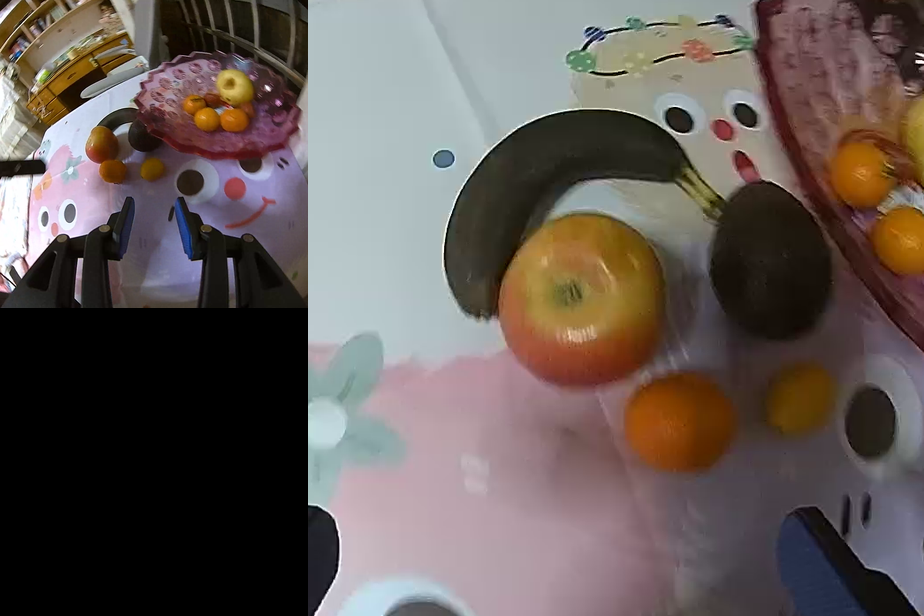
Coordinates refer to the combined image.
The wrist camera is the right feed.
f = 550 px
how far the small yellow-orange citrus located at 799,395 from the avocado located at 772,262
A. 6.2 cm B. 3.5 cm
A
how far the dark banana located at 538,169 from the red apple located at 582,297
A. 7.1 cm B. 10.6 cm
A
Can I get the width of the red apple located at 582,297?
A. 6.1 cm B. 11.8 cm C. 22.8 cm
A
